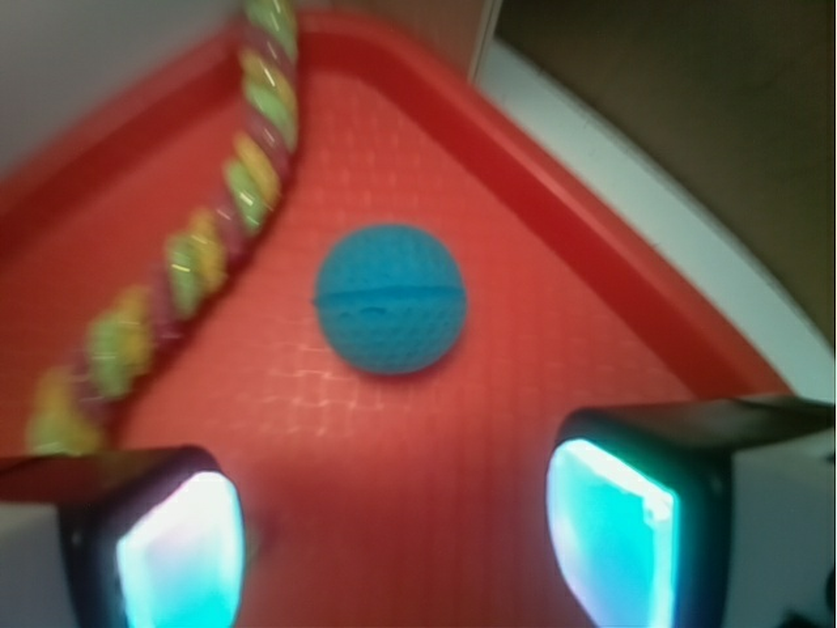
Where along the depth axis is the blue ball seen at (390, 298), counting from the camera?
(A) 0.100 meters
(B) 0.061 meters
A
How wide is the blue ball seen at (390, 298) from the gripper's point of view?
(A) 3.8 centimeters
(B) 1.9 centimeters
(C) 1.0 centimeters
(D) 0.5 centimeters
A
